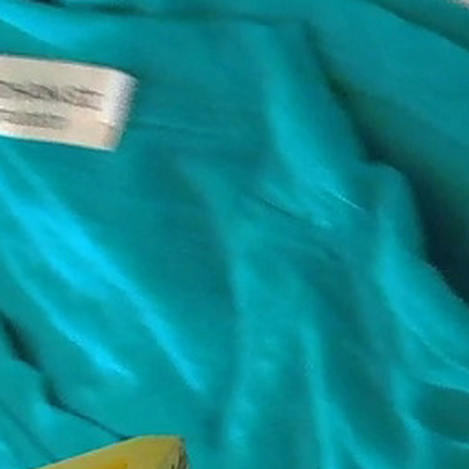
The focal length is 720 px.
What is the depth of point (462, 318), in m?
0.122
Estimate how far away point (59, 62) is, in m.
0.138
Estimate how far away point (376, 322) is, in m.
0.132
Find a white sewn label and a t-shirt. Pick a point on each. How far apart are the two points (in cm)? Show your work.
White sewn label: pixel (22, 97), depth ≈ 14.1 cm
T-shirt: pixel (143, 165), depth ≈ 14.5 cm
Gap in the image plane ≈ 2.7 cm
Depth gap = 14.5 - 14.1 = 0.4 cm
Distance = sqrt(gap in the image plane^2 + depth gap^2) = sqrt(2.7^2 + 0.4^2) = 2.7 cm
